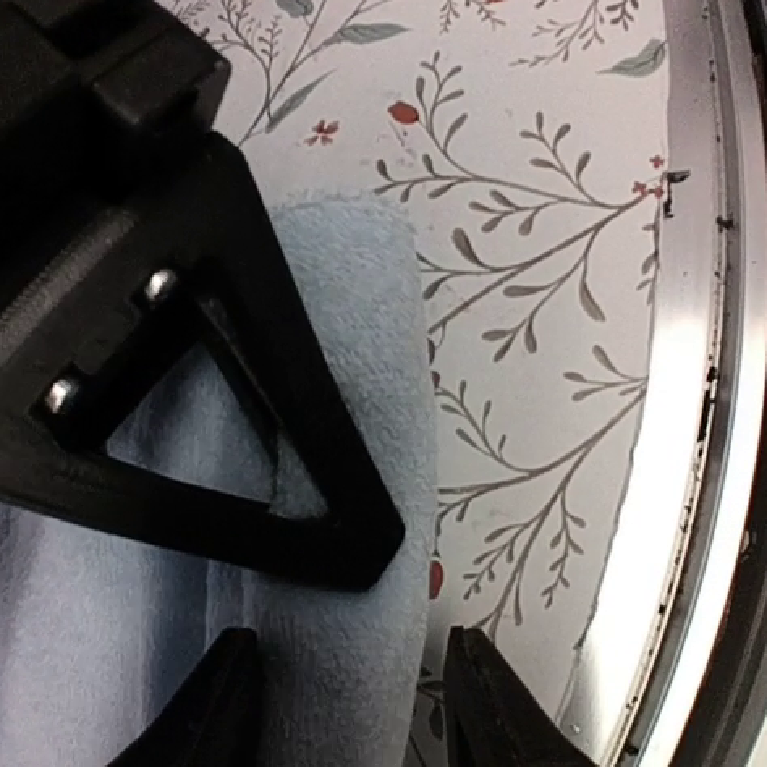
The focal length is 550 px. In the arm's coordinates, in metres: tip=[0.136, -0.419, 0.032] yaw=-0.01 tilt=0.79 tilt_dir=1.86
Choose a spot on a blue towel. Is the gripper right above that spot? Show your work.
Blue towel: at (55, 633)
Going straight down, the gripper lands at: (357, 650)
Gap right in the image ≈ -0.093 m
Gap up in the image ≈ -0.011 m, after correcting for the viewing angle (in raw pixels, the point is above the landing spot)
Image right, in the arm's axes = (cos(yaw), sin(yaw)) = (cos(-0.01), sin(-0.01)) = (1.000, -0.010)
Image up, in the arm's axes = (-sin(yaw), cos(yaw)) = (0.010, 1.000)
Move = gap right · image right + gap up · image up = -0.093 · (1.000, -0.010) + (-0.011) · (0.010, 1.000) = (-0.093, -0.010) m
New position = tip + move = (0.136, -0.419) + (-0.093, -0.010) = (0.043, -0.429) m
Length of the move = √((-0.093)² + (-0.010)²) = 0.094 m
Lined up (within 0.02 m)? 0.094 ≥ 0.02, so no
